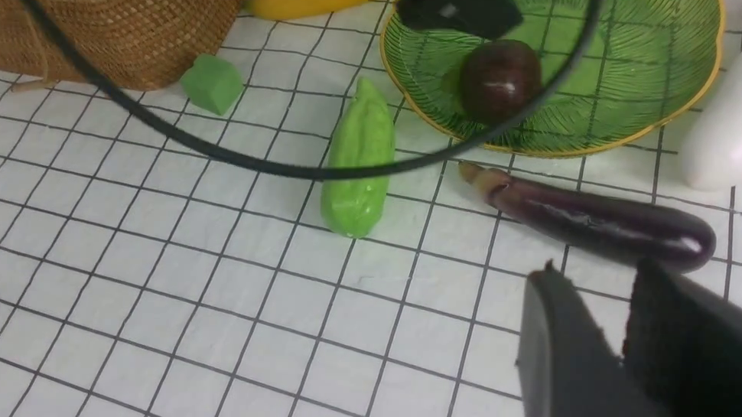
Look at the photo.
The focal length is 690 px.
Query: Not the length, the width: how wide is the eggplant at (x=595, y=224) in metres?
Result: 0.036
